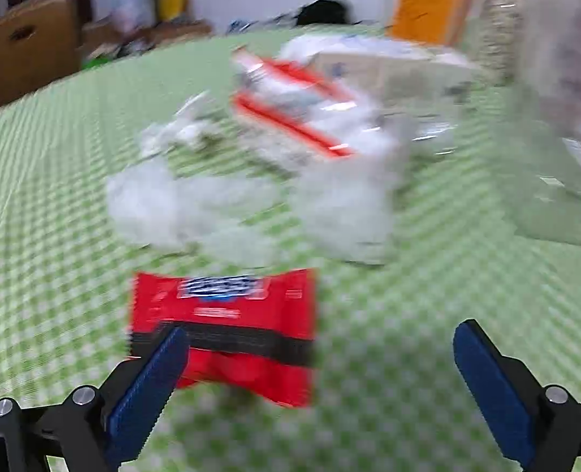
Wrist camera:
**Question:** What's the depth to the spot at (234, 27)?
(1) 147.2 cm
(2) 76.9 cm
**Answer:** 1

**Question:** Judging from the image, how far is the spot at (168, 278) from the spot at (244, 220)?
(1) 10.6 cm
(2) 2.8 cm
(3) 6.8 cm
(4) 4.4 cm
**Answer:** 3

**Question:** Say how far the spot at (145, 318) is from the spot at (234, 27).
(1) 609.7 cm
(2) 402.2 cm
(3) 175.0 cm
(4) 265.3 cm
**Answer:** 3

**Question:** Seen from the camera, which is farther off, the spot at (145, 318) or the spot at (244, 220)?
(1) the spot at (244, 220)
(2) the spot at (145, 318)
**Answer:** 1

**Question:** Relative to the spot at (274, 224), how far back does the spot at (500, 181) sit?
(1) 2.8 cm
(2) 1.0 cm
(3) 4.6 cm
(4) 1.7 cm
**Answer:** 3

**Question:** In terms of distance to the camera, which is greater: the spot at (477, 215) or the spot at (168, 278)?
(1) the spot at (168, 278)
(2) the spot at (477, 215)
**Answer:** 2

**Question:** What is the true 3D distance from the spot at (477, 215) to the spot at (500, 181)?
(1) 4.1 cm
(2) 11.4 cm
(3) 19.1 cm
(4) 6.8 cm
**Answer:** 4

